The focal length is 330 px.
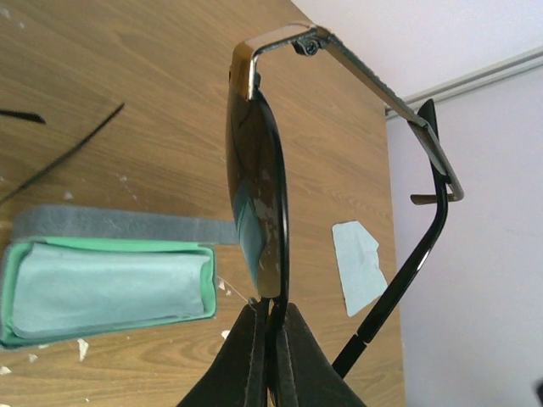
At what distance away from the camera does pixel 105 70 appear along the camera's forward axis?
28.4 cm

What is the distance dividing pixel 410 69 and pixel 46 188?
2.206 feet

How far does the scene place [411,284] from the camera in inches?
26.79

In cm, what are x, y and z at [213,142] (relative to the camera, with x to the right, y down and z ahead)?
(-6.1, -6.9, 36.0)

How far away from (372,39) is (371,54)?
3.9 centimetres

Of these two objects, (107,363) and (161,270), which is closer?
(107,363)

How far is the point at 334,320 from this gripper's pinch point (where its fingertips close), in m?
0.405

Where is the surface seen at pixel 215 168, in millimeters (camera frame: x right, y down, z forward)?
(-58, -41, 356)

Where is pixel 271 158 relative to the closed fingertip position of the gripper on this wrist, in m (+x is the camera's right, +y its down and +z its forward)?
(-0.001, -0.046, -0.013)

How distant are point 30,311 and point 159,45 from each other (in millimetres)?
260

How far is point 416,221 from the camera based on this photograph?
0.705 m

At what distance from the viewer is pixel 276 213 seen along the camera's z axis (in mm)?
83

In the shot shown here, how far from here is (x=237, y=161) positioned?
95 mm

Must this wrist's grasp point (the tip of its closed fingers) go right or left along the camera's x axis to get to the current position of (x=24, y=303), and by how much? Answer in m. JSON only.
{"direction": "left", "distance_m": 0.160}

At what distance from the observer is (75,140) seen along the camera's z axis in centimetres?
25.7

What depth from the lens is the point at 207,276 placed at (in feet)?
1.027

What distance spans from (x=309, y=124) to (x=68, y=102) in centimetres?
33.0

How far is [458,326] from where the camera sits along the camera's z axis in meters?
0.607

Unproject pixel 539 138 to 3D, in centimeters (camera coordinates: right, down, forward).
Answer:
(47.8, -12.2, 58.5)

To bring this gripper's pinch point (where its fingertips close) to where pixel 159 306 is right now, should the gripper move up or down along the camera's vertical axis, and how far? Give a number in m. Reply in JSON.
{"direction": "down", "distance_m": 0.049}

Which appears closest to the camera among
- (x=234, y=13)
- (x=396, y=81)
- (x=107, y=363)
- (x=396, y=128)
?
(x=107, y=363)

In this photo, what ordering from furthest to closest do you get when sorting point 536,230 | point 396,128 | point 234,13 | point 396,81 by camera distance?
point 396,128
point 396,81
point 536,230
point 234,13

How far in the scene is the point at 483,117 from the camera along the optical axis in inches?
25.89

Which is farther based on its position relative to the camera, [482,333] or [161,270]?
[482,333]

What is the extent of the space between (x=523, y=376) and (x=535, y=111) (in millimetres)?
459

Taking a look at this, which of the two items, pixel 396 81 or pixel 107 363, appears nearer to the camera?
pixel 107 363

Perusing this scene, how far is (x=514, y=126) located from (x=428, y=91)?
0.188m
